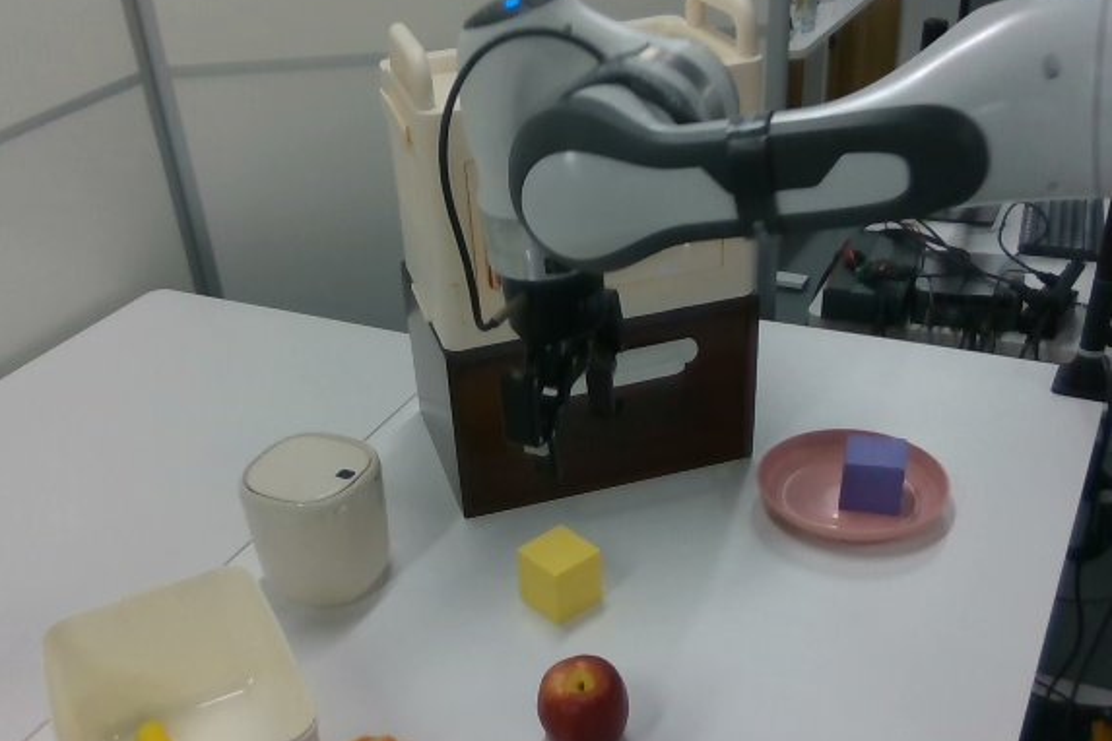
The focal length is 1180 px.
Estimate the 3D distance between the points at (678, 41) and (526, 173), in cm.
15.0
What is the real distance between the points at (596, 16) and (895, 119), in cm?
22.7
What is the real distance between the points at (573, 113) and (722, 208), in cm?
9.9
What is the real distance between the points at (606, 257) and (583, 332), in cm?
17.2
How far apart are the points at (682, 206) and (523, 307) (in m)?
0.219
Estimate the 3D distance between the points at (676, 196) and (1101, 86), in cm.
21.0
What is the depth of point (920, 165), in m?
0.595
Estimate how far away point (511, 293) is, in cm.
84.9
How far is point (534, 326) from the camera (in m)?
0.852
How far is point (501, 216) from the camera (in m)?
0.800
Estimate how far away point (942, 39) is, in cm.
61.7
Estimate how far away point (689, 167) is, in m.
0.635
